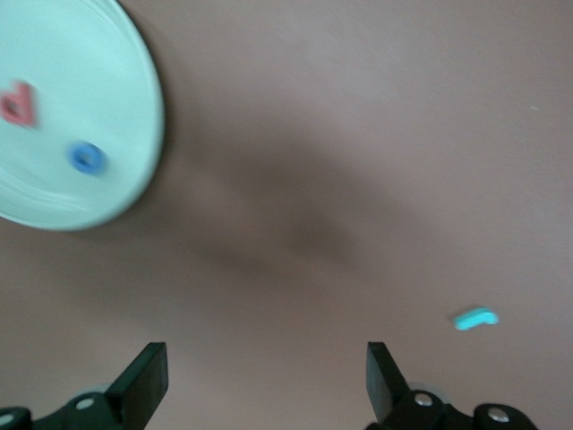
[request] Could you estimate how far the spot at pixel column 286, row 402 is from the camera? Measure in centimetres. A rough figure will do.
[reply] 36 centimetres
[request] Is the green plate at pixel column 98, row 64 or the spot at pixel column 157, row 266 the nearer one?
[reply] The green plate at pixel column 98, row 64
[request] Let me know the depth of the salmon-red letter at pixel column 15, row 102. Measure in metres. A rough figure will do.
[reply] 0.27 metres
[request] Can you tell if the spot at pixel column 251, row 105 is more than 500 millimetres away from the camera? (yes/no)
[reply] No
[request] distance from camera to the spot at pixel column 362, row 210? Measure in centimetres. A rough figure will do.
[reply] 29 centimetres
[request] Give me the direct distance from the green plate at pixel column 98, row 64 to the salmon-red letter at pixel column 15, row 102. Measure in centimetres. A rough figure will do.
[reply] 8 centimetres
